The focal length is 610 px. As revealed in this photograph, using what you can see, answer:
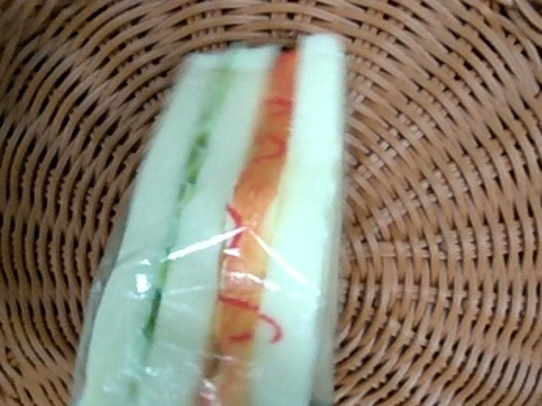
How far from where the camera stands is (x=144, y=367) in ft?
0.423

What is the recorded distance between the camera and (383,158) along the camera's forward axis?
0.648ft

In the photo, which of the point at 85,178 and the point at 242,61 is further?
the point at 85,178

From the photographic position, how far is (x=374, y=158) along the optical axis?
0.654 feet

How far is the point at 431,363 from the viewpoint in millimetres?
208

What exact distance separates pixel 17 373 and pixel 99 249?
2.38 inches

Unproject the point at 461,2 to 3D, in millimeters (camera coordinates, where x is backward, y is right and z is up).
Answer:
(-189, 59, 62)

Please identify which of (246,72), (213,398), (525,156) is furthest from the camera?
(525,156)

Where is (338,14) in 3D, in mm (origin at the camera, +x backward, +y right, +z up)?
(-192, 21, 59)

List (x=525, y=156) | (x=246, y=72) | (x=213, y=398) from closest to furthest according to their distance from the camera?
(x=213, y=398)
(x=246, y=72)
(x=525, y=156)

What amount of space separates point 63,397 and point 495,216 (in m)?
0.168

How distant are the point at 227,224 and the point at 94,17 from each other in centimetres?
10.2

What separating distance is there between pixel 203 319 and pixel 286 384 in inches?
0.90

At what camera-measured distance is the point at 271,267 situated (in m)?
0.134

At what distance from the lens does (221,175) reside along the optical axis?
144 millimetres

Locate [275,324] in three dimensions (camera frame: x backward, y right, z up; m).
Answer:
(-0.131, 0.001, -0.026)

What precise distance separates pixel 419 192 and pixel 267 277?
84 millimetres

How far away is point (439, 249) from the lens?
8.01 inches

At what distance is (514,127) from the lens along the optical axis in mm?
192

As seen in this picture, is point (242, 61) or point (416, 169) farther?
point (416, 169)

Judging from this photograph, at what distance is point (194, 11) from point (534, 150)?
0.117m

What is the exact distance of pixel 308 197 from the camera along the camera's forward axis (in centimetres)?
14.1

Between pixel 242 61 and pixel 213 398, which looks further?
pixel 242 61
